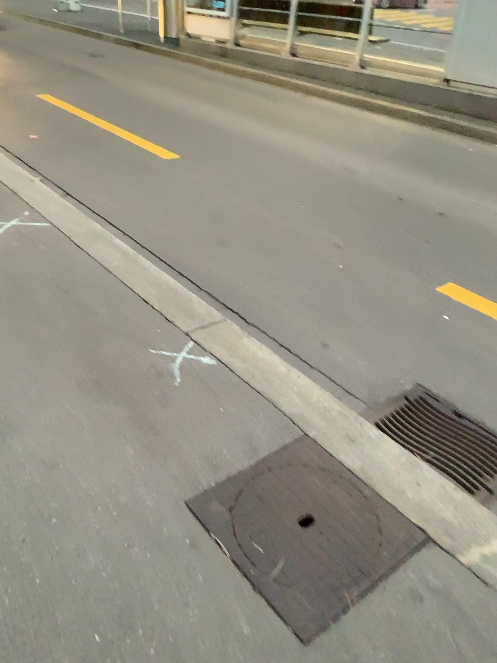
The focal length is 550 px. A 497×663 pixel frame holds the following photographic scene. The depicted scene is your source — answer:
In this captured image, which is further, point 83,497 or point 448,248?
point 448,248

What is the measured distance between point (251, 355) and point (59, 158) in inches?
130

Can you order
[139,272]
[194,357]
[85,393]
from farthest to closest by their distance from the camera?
[139,272], [194,357], [85,393]

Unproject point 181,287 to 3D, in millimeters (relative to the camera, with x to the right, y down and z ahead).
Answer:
(-350, -194, 2895)

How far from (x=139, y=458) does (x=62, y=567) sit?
42 centimetres

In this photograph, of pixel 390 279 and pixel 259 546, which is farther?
pixel 390 279

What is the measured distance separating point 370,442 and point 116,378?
99 cm

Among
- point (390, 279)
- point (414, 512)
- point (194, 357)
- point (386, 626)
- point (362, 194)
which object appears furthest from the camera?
point (362, 194)

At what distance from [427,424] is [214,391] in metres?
0.87

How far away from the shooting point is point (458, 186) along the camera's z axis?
15.6 ft

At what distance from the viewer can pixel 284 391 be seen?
7.12 ft

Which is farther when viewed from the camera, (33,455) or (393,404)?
(393,404)

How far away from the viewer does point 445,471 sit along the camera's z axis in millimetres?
2023

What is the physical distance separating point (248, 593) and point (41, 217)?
2815 mm

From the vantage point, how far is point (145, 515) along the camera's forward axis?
160 cm

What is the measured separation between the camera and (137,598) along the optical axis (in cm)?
139

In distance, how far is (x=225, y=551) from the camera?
1534 millimetres

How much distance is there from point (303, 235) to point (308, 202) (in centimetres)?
67

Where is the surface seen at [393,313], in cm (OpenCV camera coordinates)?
(77, -6, 289)

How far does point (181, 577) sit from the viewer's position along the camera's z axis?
1.45m

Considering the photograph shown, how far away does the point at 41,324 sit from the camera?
7.92ft

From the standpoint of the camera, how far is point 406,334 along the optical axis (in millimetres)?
2736

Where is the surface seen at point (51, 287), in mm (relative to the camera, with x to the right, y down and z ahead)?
(-966, -182, 2707)
